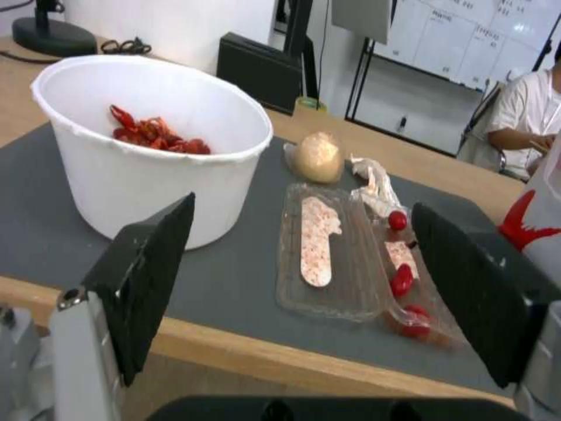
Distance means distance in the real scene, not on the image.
The Euclidean distance from the spot at pixel (27, 229) to the spot at pixel (104, 354) measures 27.7 cm.
The Euclidean distance from the spot at pixel (453, 61) to the spot at pixel (345, 374) measures 318.9 cm.
The Euclidean distance from the spot at pixel (501, 138) to the spot at pixel (131, 19) measures 208.9 cm.
